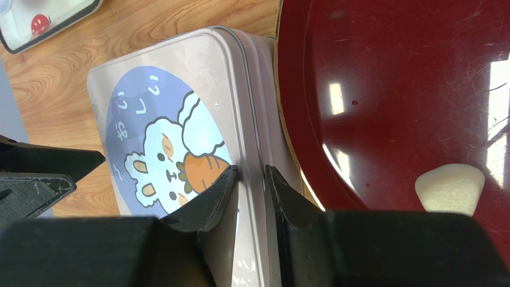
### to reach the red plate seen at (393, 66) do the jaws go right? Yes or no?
yes

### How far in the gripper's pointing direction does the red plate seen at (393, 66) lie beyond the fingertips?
5.0 centimetres

